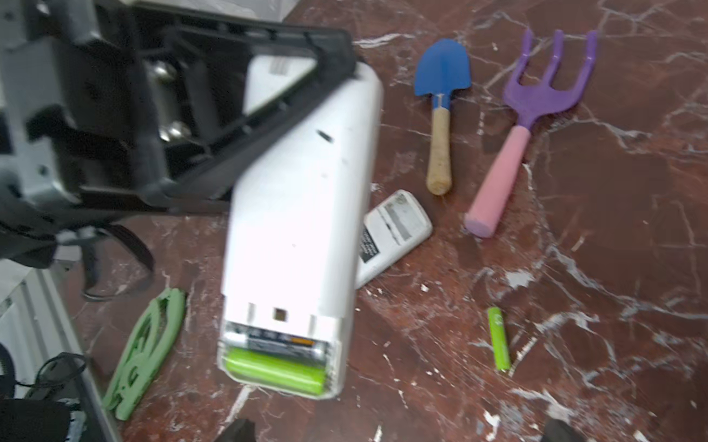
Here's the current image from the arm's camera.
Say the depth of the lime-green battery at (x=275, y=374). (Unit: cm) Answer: 13.5 cm
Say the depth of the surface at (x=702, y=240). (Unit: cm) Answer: 23.1 cm
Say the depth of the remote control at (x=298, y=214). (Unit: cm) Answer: 13.5 cm
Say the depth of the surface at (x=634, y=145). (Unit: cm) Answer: 28.1 cm
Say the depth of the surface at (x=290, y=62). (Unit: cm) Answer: 14.1 cm
